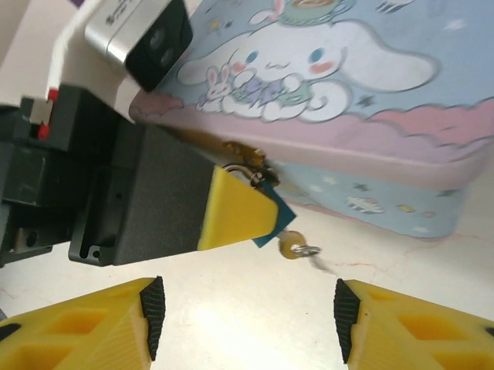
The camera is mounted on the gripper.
Query: Is the padlock at (283, 214) left or right of the robot hand? Tell me briefly.
Result: Confirmed: right.
Query: Tell me how much farther the gripper must advance to line up with the padlock at (283, 214). Use inches. Tell me briefly.
Result: 2.2 inches forward.
